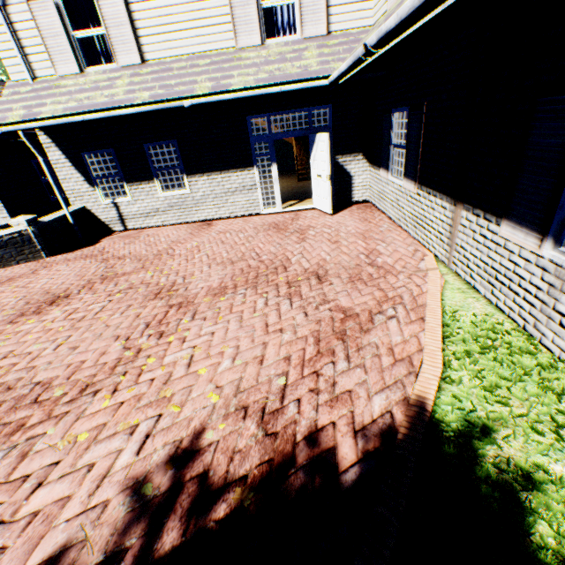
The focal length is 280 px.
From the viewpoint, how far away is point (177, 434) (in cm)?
262

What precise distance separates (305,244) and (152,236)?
17.1 feet

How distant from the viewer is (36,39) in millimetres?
7492

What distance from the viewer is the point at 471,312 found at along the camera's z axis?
159 inches

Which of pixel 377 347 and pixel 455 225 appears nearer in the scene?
pixel 377 347

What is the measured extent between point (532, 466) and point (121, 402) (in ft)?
12.3

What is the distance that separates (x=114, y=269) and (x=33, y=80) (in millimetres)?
6210

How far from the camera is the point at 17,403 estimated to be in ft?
10.3

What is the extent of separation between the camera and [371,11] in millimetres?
7273

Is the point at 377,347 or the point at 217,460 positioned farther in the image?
the point at 377,347

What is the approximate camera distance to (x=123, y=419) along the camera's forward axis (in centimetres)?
282

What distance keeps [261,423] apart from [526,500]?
204cm

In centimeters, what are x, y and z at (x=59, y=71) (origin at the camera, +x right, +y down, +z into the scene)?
(-609, -578, 772)

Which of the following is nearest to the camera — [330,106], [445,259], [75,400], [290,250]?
[75,400]

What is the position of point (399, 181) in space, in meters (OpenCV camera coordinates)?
(2.82, -2.44, 6.82)

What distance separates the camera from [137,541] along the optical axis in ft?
6.32

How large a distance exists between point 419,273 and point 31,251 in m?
9.66

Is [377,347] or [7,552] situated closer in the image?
[7,552]

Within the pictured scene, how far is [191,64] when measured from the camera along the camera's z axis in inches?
296

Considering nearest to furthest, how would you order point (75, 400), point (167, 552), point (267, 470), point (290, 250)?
1. point (167, 552)
2. point (267, 470)
3. point (75, 400)
4. point (290, 250)

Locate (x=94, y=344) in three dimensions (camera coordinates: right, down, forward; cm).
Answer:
(-265, 88, 399)

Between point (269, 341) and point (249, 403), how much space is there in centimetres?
98

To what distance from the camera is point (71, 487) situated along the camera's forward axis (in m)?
2.28
